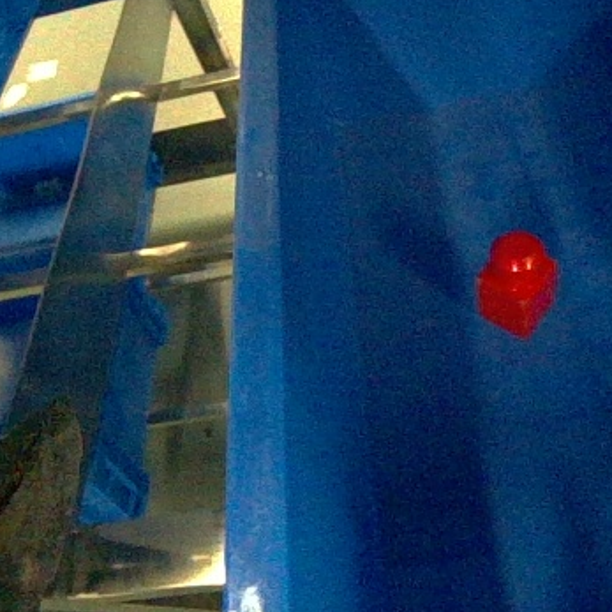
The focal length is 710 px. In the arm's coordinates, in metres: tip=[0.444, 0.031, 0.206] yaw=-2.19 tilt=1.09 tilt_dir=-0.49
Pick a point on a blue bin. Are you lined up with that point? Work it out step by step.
Blue bin: at (261, 353)
Going straight down, the gripper lands at: (466, 608)
Offset right in the image ≈ -0.050 m
Offset up in the image ≈ 0.059 m
Image right, in the arm's axes = (cos(yaw), sin(yaw)) = (cos(-2.19), sin(-2.19)) = (-0.580, -0.814)
Image up, in the arm's axes = (-sin(yaw), cos(yaw)) = (0.814, -0.580)
Move = offset right · image right + offset up · image up = -0.050 · (-0.580, -0.814) + 0.059 · (0.814, -0.580) = (0.077, 0.006) m
New position = tip + move = (0.444, 0.031) + (0.077, 0.006) = (0.521, 0.037) m
Length of the move = √(0.077² + 0.006²) = 0.077 m
Lined up (within 0.02 m)? 0.077 ≥ 0.02, so no
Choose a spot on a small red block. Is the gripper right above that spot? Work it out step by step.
Small red block: at (515, 281)
Going straight down, the gripper lands at: (466, 608)
Offset right in the image ≈ 0.040 m
Offset up in the image ≈ 0.150 m
Image right, in the arm's axes = (cos(yaw), sin(yaw)) = (cos(-2.19), sin(-2.19)) = (-0.580, -0.814)
Image up, in the arm's axes = (-sin(yaw), cos(yaw)) = (0.814, -0.580)
Move = offset right · image right + offset up · image up = 0.040 · (-0.580, -0.814) + 0.150 · (0.814, -0.580) = (0.099, -0.120) m
New position = tip + move = (0.444, 0.031) + (0.099, -0.120) = (0.543, -0.089) m
Length of the move = √(0.099² + (-0.120)²) = 0.156 m
Lined up (within 0.02 m)? 0.156 ≥ 0.02, so no
